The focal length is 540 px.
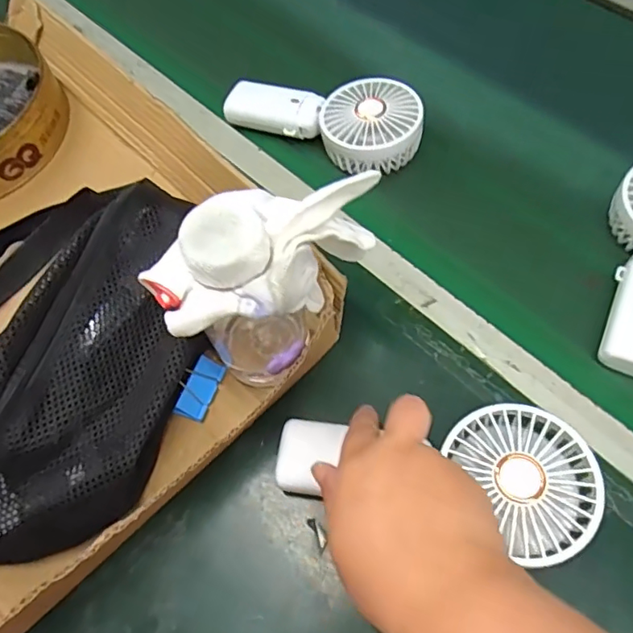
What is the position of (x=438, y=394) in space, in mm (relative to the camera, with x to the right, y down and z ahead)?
(83, 53, 369)

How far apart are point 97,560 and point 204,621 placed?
7.9 cm

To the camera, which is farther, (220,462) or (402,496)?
(220,462)

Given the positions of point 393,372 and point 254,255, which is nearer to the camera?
point 254,255

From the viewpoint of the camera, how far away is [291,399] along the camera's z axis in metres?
0.38

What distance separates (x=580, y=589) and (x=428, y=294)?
215 mm

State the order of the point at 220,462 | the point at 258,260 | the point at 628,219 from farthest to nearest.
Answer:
the point at 628,219 > the point at 220,462 > the point at 258,260

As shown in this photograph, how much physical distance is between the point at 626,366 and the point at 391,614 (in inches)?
9.88

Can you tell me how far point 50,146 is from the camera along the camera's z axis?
490 mm

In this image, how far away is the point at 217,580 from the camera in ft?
1.08

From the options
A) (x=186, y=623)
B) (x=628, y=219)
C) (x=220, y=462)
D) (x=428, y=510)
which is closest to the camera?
(x=428, y=510)

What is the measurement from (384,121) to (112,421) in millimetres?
321

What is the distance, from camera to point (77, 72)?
20.84 inches

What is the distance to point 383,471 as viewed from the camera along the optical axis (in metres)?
0.26

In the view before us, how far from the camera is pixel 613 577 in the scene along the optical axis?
1.038 feet

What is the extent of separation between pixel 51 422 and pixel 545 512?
0.29 meters

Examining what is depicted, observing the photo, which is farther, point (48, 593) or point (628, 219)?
point (628, 219)

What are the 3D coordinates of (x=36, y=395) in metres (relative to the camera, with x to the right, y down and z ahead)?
(-0.169, 0.048, 0.326)

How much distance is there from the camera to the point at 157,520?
347 mm

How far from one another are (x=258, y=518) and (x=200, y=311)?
0.495ft

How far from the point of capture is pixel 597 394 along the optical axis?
1.270ft

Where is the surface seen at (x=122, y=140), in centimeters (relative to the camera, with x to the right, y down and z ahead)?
(-17.9, -16.3, 49.9)

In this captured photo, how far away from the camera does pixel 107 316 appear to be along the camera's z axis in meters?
0.36
